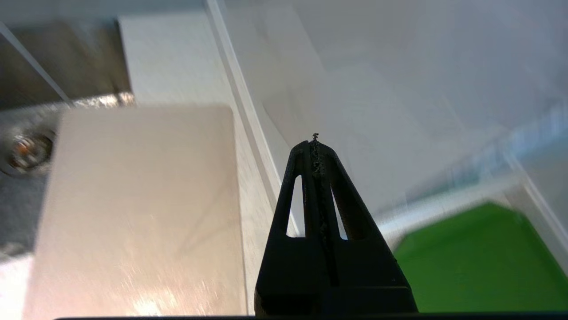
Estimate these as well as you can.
distance from camera to pixel 90,217?
(A) 20 cm
(B) 39 cm
Answer: B
Depth order question: does pixel 130,242 come after the table at 255,186 going away from the camera?
(A) No
(B) Yes
Answer: A
Is the camera more than 28 cm away from pixel 176,269?
(A) Yes
(B) No
Answer: A
